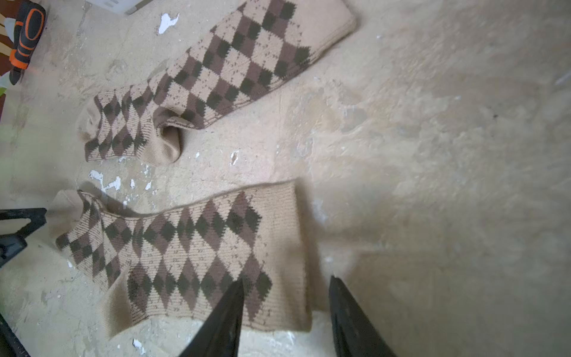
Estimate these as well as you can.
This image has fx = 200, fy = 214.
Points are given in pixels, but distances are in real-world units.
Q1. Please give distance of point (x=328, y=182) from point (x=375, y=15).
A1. 9.3 cm.

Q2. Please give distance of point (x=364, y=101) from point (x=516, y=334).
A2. 11.1 cm.

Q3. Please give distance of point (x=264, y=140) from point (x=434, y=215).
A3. 10.2 cm.

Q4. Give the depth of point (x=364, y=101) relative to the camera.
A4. 11.1 cm.

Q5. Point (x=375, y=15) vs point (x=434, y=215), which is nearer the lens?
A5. Point (x=434, y=215).

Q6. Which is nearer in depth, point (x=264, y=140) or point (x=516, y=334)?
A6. Point (x=516, y=334).

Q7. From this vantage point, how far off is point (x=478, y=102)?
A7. 9.0 cm.

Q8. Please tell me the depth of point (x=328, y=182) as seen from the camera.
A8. 11.5 cm.

